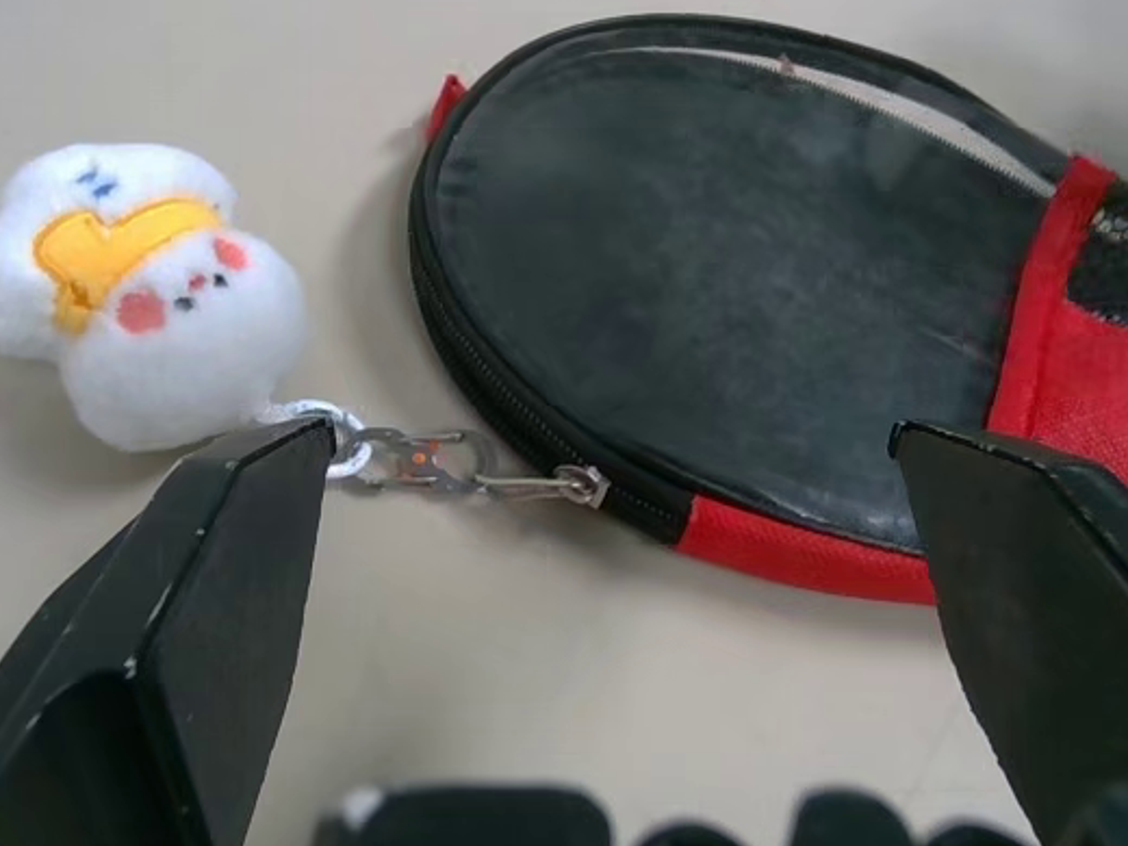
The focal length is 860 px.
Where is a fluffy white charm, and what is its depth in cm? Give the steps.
Location: (109, 272)
Edges: (11, 179), (270, 400)
Size in the image = sqrt((270 - 11)^2 + (400 - 179)^2) = 340 px
Real size ≈ 6.3 cm
Depth = focal length * real size / size in the image = 860 * 6.3 / 340 = 15.9 cm
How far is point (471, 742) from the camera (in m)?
0.143
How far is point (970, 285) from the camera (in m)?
0.220
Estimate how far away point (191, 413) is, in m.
0.155
